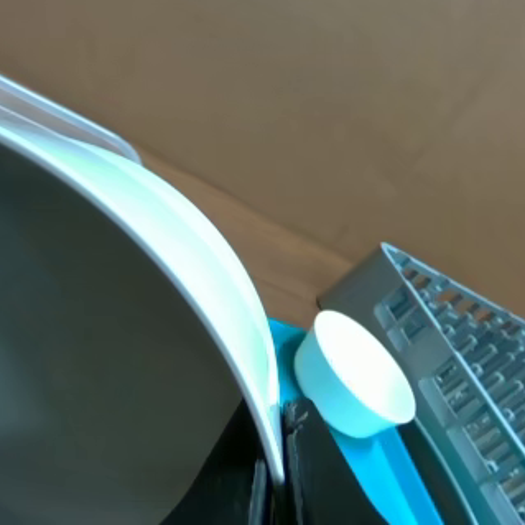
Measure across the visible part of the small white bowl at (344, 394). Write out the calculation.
True span ≈ 9.9 cm
Opposite edges: (312, 328), (387, 427)
Span in pixels = √((387 − 312)² + (427 − 328)²) = 124 px
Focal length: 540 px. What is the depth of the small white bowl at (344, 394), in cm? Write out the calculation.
Distance = focal length × true span / span in pixels = 540 × 9.9 / 124 = 43.1 cm
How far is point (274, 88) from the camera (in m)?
0.630
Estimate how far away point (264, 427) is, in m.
0.070
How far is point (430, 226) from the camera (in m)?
0.849
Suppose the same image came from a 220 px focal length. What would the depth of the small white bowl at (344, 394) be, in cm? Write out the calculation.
Distance = focal length × true span / span in pixels = 220 × 9.9 / 124 = 17.6 cm
